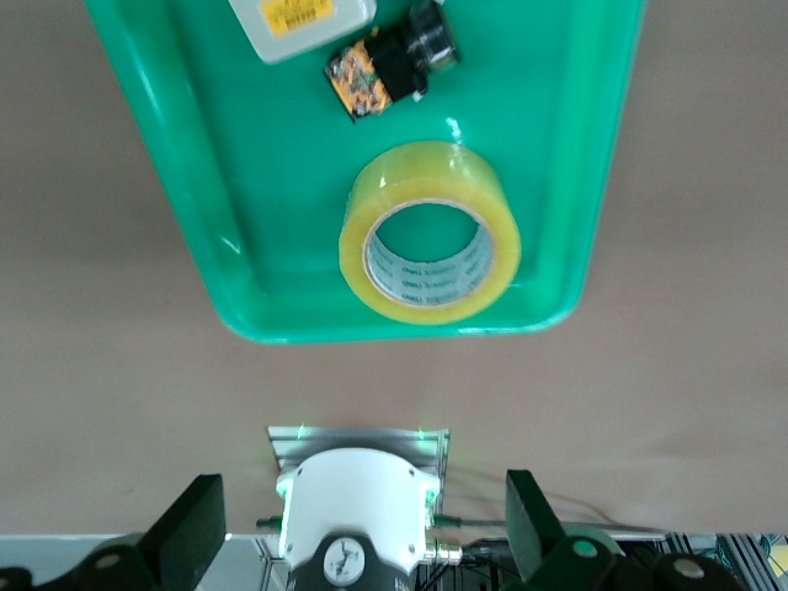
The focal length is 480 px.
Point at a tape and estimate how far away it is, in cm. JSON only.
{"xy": [438, 172], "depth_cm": 26.6}
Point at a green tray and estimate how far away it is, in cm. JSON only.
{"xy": [532, 99], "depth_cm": 27.8}
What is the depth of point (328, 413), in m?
0.480
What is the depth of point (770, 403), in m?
0.462
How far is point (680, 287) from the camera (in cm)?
36.9
